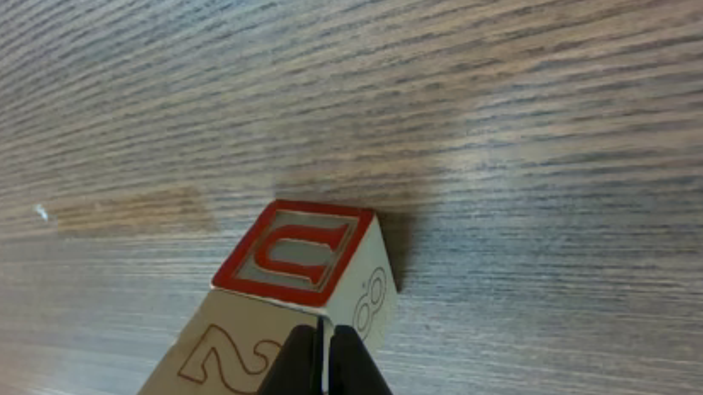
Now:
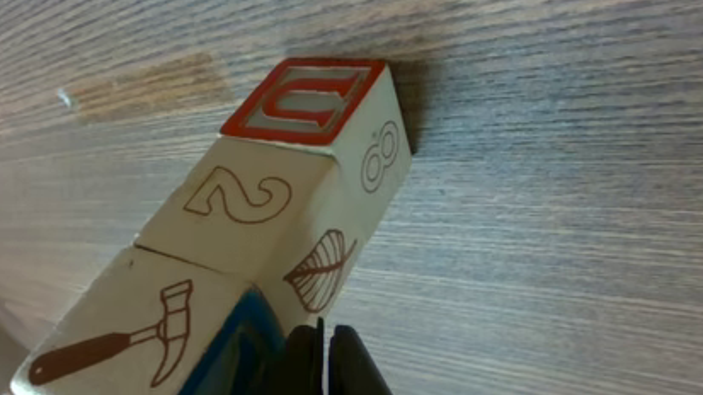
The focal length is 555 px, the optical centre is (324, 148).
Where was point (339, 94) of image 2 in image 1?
[330, 246]
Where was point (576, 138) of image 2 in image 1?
[556, 290]
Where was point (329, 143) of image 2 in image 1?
[323, 304]
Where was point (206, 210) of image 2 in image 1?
[202, 377]
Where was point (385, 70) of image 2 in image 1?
[373, 221]
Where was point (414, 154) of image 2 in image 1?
[400, 291]
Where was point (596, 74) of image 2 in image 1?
[574, 237]
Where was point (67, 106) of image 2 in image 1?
[44, 220]
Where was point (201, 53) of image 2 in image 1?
[189, 187]
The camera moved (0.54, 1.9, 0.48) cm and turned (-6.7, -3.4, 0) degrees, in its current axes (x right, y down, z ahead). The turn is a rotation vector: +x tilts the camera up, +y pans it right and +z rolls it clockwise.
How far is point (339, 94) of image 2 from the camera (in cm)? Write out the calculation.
Match in image 1: (330, 246)
Lens distortion: small
Without the rotation = (330, 246) rotated by (6.7, 3.4, 0) degrees = (363, 180)
Parallax in y = 180 - 94 = 86 px
Pixels from centre = 180 - 148 = 32 px
Depth = (focal length * move down - pixels from centre * move ahead) / parallax = (555 * 1.9 - 32 * 0.48) / 86 = (1054.5 - 15.36) / 86 = 1039.14 / 86 = 12.1 cm
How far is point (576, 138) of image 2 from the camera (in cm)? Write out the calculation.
Match in image 1: (556, 290)
Lens distortion: small
Without the rotation = (556, 290) rotated by (6.7, 3.4, 0) degrees = (590, 225)
Parallax in y = 225 - 138 = 87 px
Pixels from centre = 225 - 148 = 77 px
Depth = (focal length * move down - pixels from centre * move ahead) / parallax = (555 * 1.9 - 77 * 0.48) / 87 = (1054.5 - 36.96) / 87 = 1017.54 / 87 = 11.7 cm
